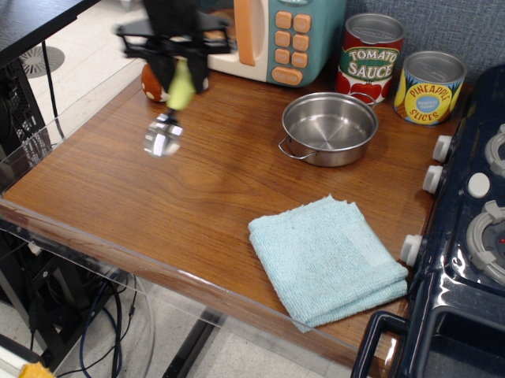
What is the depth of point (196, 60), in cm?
41.3
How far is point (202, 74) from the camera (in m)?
0.425
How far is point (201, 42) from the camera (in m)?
0.408
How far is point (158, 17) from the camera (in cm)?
38.9
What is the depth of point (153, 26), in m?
0.396
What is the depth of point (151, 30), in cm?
40.7
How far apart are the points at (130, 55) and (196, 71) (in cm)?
6.4
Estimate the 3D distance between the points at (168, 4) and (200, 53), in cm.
4.8
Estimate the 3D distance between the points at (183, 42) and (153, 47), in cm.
2.6
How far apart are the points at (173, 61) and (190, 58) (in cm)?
3.9
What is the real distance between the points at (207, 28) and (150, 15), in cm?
4.7
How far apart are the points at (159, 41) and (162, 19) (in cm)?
3.7
